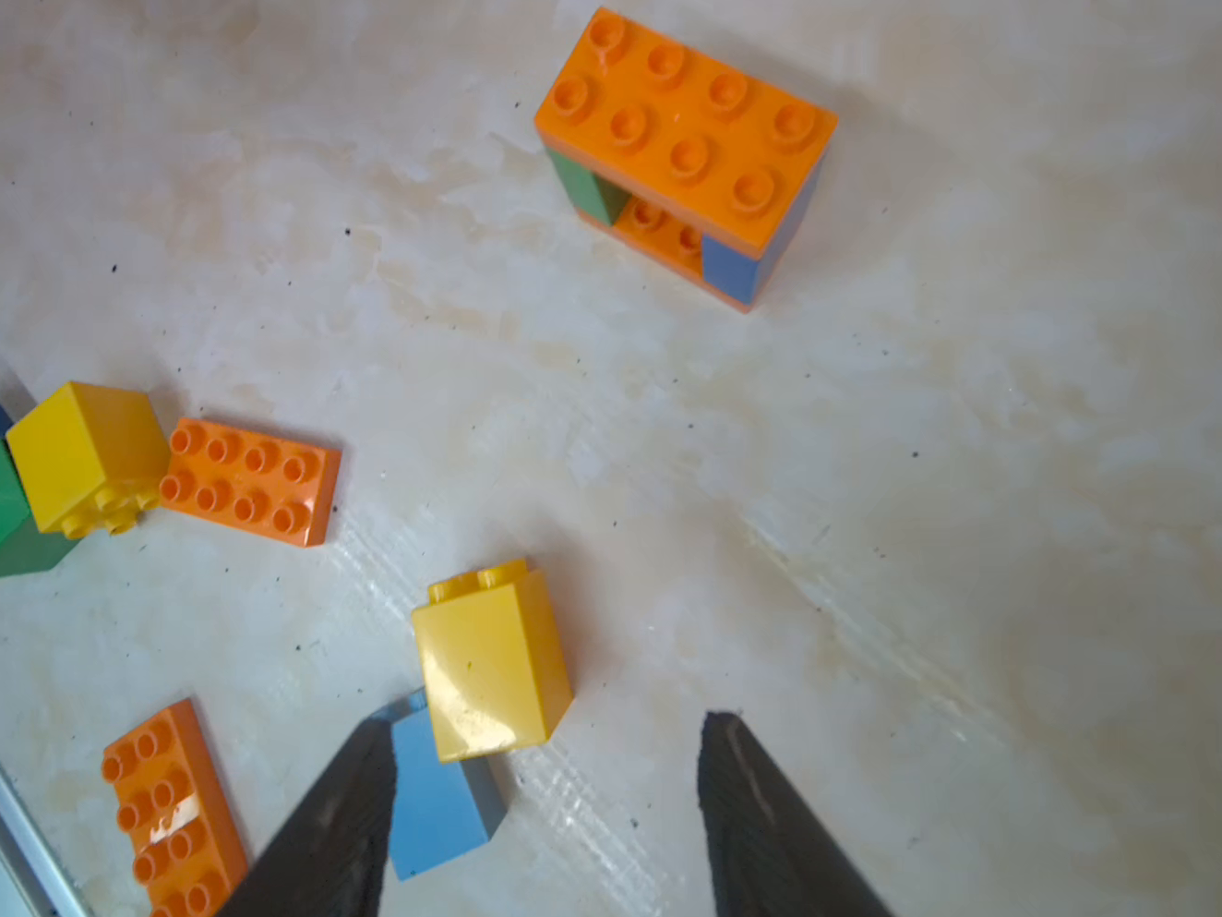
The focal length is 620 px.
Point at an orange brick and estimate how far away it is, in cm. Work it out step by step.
Location: (176, 819)
Opposite edges: (129, 838), (226, 804)
Size in pixels = √((226 − 129)² + (838 − 804)²) = 103 px
Physical size ≈ 3.4 cm
Depth = focal length × physical size / size in pixels = 620 × 3.4 / 103 = 20.5 cm
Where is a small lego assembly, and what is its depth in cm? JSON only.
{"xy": [484, 626], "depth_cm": 17.1}
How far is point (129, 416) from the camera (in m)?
0.235
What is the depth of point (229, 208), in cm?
24.9
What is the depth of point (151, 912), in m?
0.205
